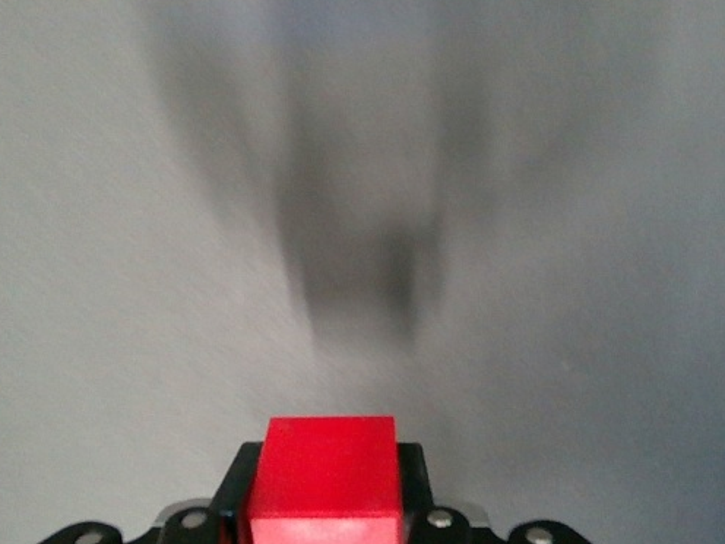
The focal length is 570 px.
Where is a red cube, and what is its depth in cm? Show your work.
Position in the image: (325, 505)
Opposite edges: (249, 516), (402, 516)
Size in the image = 402 - 249 = 153 px
True size ≈ 3.4 cm
Depth = focal length * true size / size in the image = 570 * 3.4 / 153 = 12.7 cm
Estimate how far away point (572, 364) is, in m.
0.208
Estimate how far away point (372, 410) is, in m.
0.213
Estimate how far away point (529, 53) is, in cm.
15.5
